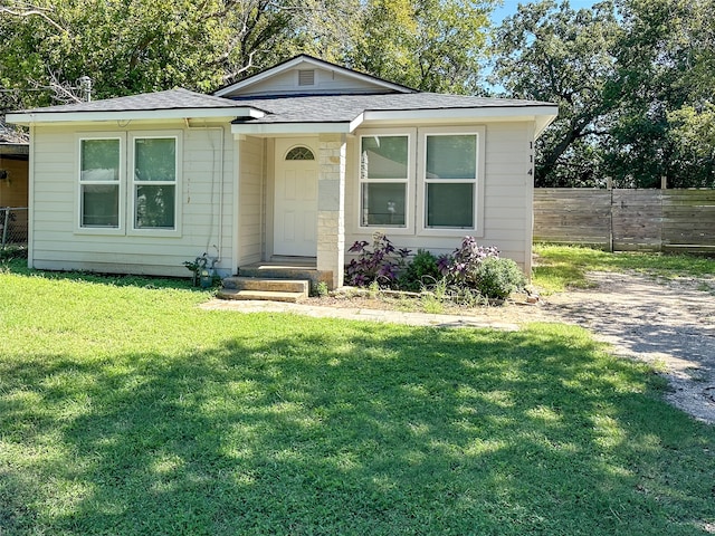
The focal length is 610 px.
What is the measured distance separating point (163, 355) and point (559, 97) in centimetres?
2284

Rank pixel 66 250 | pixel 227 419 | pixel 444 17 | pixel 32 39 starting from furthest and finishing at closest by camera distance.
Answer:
pixel 444 17, pixel 32 39, pixel 66 250, pixel 227 419

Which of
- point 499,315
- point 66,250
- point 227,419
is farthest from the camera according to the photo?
point 66,250

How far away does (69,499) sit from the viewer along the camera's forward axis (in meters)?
2.86

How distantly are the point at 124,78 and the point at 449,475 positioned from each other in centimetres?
1685

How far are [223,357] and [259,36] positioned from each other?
1985cm

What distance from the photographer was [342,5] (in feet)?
63.6

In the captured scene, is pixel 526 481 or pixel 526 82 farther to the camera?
pixel 526 82

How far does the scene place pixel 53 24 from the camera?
17.1m

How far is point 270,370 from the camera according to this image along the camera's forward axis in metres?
4.94

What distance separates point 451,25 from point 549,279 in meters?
16.9

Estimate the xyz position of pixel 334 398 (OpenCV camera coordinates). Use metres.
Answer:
(-0.16, 0.92, 4.31)

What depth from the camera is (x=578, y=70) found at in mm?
24062

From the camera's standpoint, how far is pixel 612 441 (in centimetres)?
367

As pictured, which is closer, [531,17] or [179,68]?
[179,68]

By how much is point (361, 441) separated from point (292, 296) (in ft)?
16.4

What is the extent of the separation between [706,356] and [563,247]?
1172cm

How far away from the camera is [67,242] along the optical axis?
1033 centimetres

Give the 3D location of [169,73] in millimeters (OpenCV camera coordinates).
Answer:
(-5351, -5541, 17297)

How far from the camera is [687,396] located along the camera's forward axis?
4.60 metres

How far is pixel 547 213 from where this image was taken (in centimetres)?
1745

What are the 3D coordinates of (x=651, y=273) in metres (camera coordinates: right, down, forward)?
(5.99, 0.10, 12.38)
